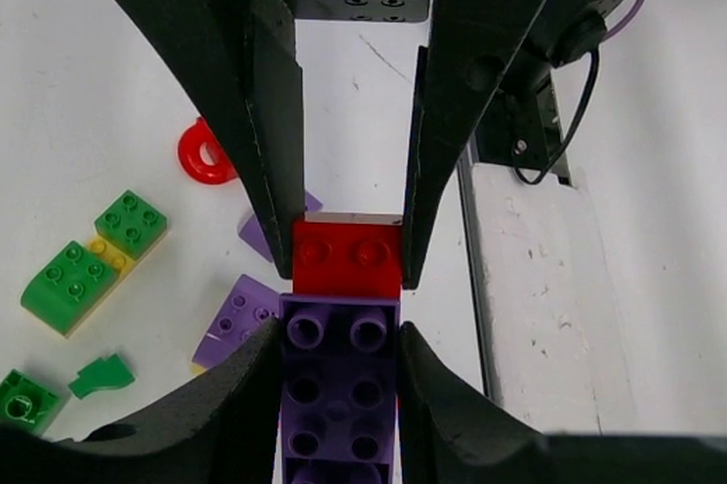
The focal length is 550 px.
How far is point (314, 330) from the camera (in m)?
0.143
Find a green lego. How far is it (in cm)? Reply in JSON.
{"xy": [20, 402], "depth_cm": 30.9}
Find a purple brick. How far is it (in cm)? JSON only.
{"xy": [247, 234], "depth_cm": 40.0}
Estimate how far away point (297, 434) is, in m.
0.145
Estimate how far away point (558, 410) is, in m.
0.434
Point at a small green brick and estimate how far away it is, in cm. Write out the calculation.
Pixel: (132, 224)
Opposite edges: (109, 208), (154, 242)
Apparent span = sqrt((154 - 109)^2 + (242 - 208)^2) = 56 px
Real span ≈ 3.4 cm
Depth = focal length * real span / apparent span = 550 * 3.4 / 56 = 33.4 cm
